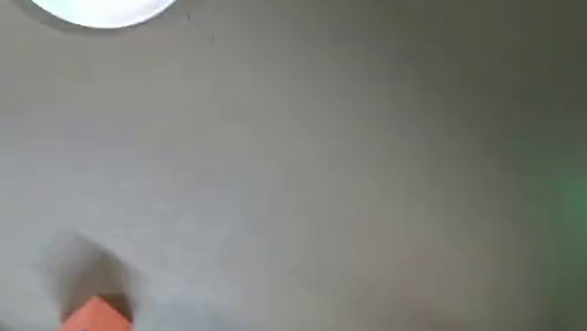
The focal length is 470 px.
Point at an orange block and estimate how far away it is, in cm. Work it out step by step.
Pixel: (97, 317)
Edges: (61, 326), (131, 327)
Size in pixels = sqrt((131 - 61)^2 + (327 - 326)^2) = 70 px
True size ≈ 7.7 cm
Depth = focal length * true size / size in pixels = 470 * 7.7 / 70 = 51.7 cm
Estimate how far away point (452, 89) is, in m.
0.484
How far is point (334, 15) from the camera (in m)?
0.443
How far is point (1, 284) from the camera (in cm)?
50.6
